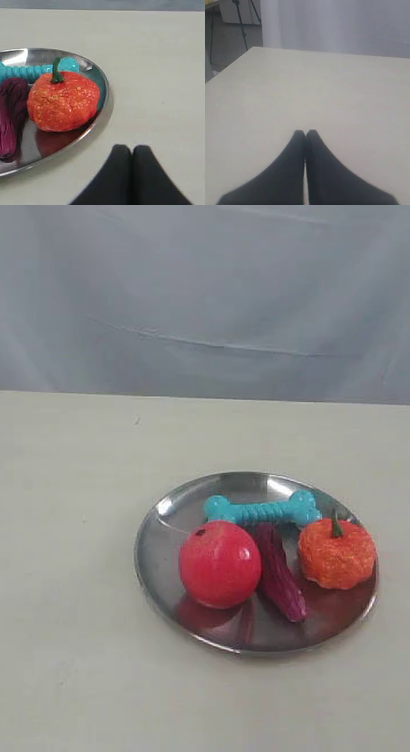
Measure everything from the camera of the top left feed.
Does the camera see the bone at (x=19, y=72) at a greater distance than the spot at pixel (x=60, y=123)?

Yep

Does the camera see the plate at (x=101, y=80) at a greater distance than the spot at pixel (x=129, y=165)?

Yep

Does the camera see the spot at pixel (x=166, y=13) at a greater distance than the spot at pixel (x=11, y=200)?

Yep

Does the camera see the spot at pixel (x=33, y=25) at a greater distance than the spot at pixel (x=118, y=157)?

Yep

